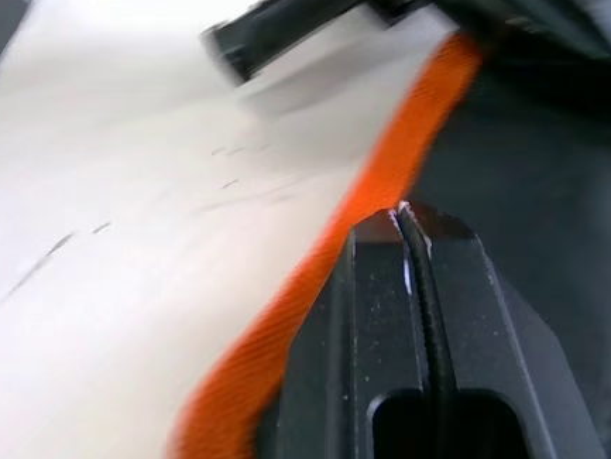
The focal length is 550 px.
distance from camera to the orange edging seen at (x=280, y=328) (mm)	90
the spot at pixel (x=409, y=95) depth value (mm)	116
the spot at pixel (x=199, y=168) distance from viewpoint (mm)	133
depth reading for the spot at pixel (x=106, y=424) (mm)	96
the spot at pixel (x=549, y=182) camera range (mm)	100
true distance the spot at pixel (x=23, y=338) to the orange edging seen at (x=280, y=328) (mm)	58
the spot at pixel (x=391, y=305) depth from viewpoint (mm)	66
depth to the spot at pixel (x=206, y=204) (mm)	125
